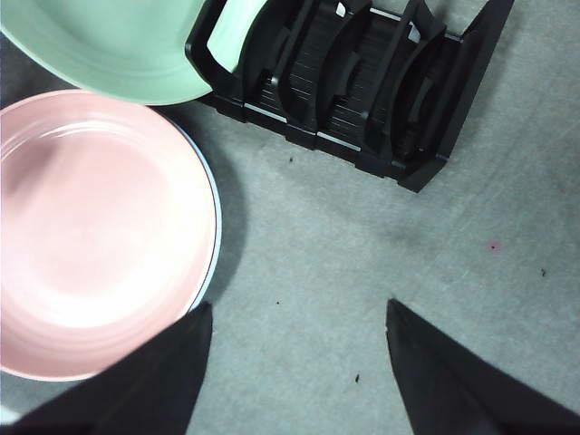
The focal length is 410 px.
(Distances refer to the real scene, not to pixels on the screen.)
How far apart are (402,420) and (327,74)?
0.810 ft

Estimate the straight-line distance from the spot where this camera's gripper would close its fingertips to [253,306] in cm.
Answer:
18.3

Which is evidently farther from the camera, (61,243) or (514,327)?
(61,243)

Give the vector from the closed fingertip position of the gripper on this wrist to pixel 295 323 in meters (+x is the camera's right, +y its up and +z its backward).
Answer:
(-0.002, -0.048, -0.172)

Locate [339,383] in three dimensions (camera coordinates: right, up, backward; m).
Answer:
(0.029, -0.117, -0.287)

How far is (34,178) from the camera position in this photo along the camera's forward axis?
31.3cm

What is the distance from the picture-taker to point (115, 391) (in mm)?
76

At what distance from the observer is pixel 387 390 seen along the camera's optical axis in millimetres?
284

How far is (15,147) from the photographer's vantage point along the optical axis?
0.308 m

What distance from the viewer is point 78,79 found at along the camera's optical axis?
242 mm

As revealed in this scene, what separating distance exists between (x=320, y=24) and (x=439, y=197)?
158mm

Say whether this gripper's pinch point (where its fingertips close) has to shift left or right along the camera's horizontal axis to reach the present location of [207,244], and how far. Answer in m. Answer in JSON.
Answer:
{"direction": "left", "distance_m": 0.064}

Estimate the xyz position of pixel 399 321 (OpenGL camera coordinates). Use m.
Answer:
(0.026, -0.027, -0.104)

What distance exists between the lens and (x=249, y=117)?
1.009 feet

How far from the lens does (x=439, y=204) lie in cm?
29.9

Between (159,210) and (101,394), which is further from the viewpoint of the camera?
(159,210)

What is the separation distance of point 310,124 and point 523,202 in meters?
0.162

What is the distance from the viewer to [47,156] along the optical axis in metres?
0.314

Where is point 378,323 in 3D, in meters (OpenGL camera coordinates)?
(0.058, -0.076, -0.290)

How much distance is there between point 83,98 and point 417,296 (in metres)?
0.278

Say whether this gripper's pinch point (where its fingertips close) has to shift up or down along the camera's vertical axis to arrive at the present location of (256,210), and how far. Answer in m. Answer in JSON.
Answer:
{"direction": "up", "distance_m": 0.034}

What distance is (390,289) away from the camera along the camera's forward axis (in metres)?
0.293

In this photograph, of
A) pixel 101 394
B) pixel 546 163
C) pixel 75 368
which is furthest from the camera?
pixel 546 163

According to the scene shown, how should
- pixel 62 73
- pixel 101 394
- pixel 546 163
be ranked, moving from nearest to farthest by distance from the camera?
pixel 101 394
pixel 62 73
pixel 546 163

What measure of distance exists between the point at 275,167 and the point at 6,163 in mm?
203

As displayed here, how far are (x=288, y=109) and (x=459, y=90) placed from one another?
10.6 centimetres
